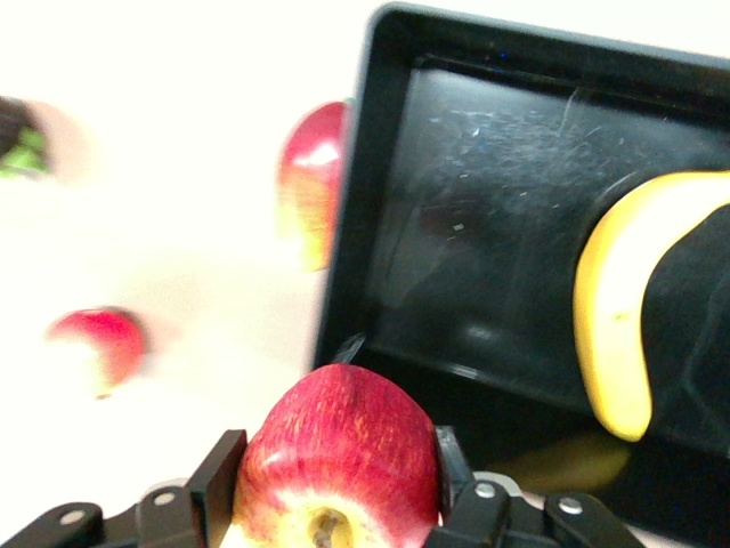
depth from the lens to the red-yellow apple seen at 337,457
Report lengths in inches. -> That's 4.9 inches.
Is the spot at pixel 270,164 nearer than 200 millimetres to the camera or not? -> Nope.
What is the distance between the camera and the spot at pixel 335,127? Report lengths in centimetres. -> Around 26.6 centimetres.
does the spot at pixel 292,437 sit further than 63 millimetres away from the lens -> Yep.
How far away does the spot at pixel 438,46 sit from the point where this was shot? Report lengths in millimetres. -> Maybe 261 millimetres.
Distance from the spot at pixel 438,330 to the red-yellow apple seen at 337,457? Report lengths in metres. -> 0.234 metres or so.
